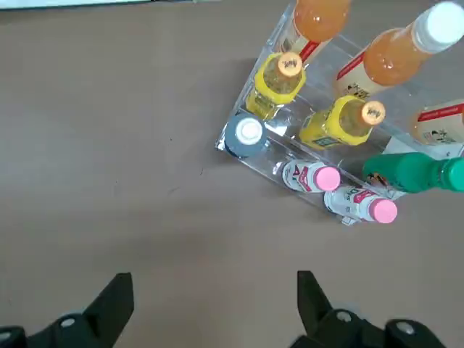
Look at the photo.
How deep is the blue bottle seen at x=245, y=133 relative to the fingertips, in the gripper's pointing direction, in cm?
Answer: 26.6 centimeters more.
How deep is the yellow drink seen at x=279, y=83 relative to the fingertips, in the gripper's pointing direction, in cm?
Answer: 20.9 centimeters more.
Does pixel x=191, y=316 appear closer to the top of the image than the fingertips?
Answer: No.
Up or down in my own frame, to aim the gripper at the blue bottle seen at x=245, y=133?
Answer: Move the gripper up.
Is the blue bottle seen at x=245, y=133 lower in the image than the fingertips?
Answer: No.
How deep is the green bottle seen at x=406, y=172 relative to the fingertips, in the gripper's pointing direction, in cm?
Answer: 27.7 centimeters more.
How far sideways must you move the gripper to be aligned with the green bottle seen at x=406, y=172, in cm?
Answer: 27.3 centimeters right, more or less.
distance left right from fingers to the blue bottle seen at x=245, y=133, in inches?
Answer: Looks like 1.0 inches right.
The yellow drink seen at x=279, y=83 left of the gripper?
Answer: no
